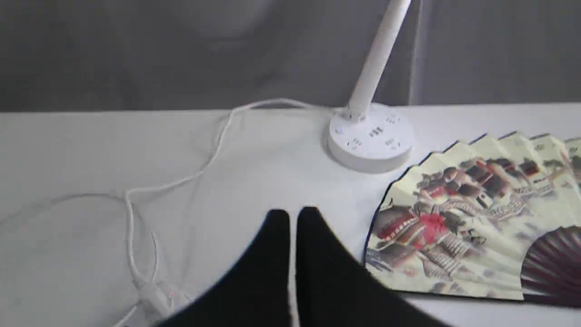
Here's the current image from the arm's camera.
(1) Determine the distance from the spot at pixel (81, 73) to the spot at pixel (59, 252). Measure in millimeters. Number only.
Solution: 1245
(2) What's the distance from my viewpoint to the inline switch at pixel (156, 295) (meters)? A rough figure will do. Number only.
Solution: 0.46
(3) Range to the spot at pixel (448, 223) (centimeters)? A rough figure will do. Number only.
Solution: 58
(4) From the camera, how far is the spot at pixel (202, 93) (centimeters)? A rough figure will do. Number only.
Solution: 168
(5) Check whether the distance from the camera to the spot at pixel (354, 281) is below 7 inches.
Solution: yes
